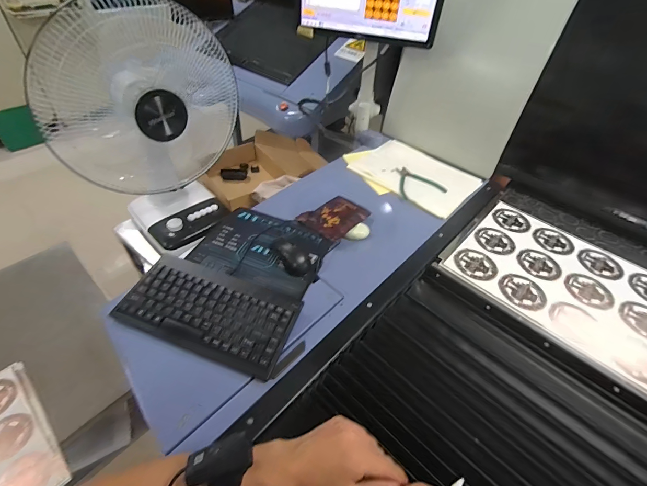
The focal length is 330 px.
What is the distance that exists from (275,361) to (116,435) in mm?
614

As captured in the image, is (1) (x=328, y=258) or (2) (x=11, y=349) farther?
(2) (x=11, y=349)

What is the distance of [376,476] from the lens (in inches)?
14.16

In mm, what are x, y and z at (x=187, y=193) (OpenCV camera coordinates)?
(-476, -174, 1130)

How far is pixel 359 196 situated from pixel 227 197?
534mm

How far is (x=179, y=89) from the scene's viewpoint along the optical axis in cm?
88.2

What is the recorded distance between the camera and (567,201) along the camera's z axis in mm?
886

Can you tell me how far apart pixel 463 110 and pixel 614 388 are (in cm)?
74.7

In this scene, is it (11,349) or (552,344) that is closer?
(552,344)

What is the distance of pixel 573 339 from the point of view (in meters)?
0.598

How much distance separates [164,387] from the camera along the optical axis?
1.627 feet

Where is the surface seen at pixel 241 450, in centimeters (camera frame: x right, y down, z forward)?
(-9.2, 23.1, 36.7)

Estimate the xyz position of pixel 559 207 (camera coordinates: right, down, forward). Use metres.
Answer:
(0.628, -0.094, 0.875)

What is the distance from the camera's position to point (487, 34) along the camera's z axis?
0.864 metres

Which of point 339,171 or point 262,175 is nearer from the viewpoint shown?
point 339,171

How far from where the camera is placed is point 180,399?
0.479 m

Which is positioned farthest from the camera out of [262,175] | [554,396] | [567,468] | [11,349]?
[262,175]

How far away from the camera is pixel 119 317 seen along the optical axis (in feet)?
1.775

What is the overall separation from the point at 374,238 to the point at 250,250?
288mm

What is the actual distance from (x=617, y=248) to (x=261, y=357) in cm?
85.0

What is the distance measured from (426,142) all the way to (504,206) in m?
0.310

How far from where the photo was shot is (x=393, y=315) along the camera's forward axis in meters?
0.613

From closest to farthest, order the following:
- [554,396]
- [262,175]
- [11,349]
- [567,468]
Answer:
[567,468] → [554,396] → [11,349] → [262,175]
